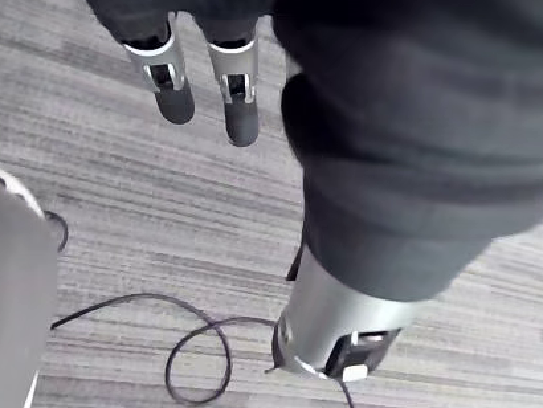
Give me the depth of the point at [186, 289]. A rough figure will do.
I'd estimate 24 in.
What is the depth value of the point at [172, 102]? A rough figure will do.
The depth is 7 in.
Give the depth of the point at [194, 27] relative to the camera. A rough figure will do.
It's 25 in away.
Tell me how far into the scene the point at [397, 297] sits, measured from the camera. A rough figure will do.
The depth is 5 in.
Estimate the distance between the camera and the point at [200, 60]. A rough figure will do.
Somewhere near 25 in.
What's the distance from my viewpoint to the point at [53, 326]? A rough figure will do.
Estimated at 22 in.
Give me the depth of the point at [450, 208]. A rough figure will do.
The depth is 3 in.
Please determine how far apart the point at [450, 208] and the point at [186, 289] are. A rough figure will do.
Somewhere around 23 in.
